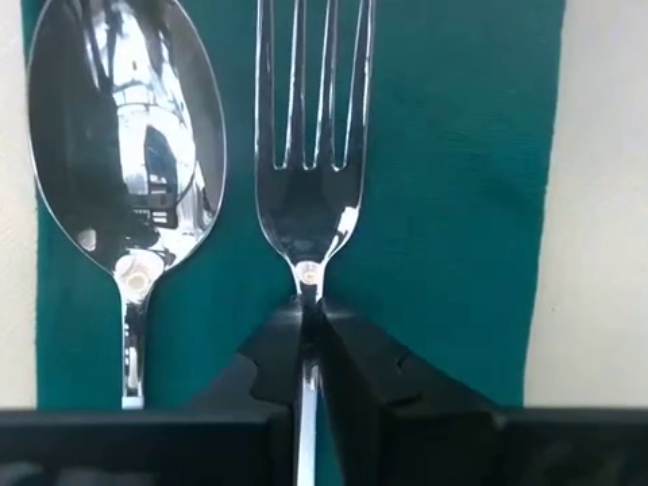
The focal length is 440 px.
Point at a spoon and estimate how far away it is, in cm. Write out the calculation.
Location: (127, 120)
Endpoints: (49, 207), (222, 194)
Size in the image = √((222 - 49)² + (207 - 194)²) = 173 px
Physical size ≈ 4.1 cm
Depth = focal length × physical size / size in the image = 440 × 4.1 / 173 = 10.4 cm
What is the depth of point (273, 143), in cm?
10.3
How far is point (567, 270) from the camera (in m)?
0.110
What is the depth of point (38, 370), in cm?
11.3
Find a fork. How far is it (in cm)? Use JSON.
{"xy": [309, 188], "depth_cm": 10.4}
